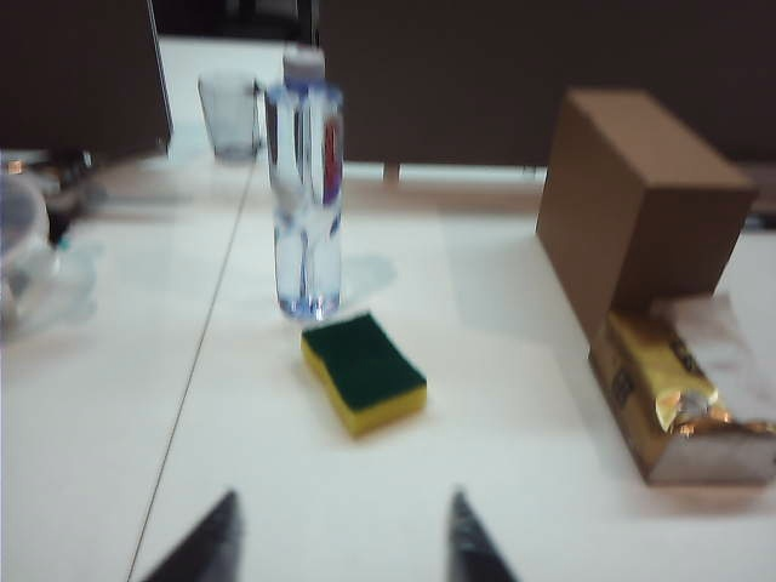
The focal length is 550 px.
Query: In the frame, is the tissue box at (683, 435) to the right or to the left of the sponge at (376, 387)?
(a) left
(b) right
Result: (b) right
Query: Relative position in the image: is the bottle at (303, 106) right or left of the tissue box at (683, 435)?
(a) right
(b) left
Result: (b) left
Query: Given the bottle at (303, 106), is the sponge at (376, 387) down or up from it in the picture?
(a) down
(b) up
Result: (a) down
